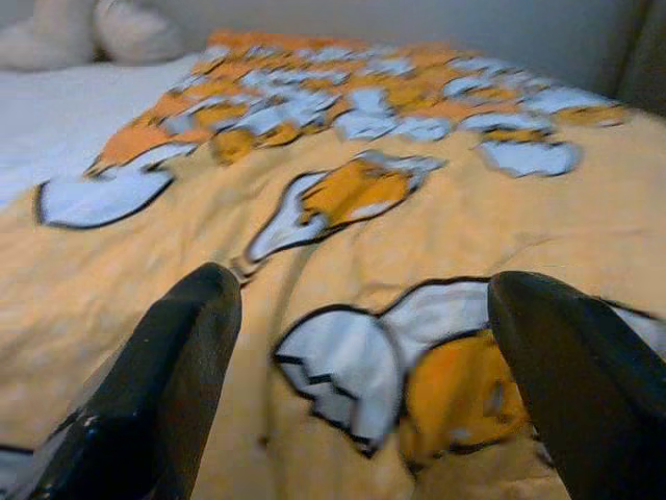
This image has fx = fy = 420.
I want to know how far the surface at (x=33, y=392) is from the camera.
11.2in
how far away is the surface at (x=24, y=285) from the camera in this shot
13.1in
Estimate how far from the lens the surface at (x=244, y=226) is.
15.2in
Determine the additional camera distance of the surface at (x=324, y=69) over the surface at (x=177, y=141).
15.9in
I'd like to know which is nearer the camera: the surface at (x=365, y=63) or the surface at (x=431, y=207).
the surface at (x=431, y=207)
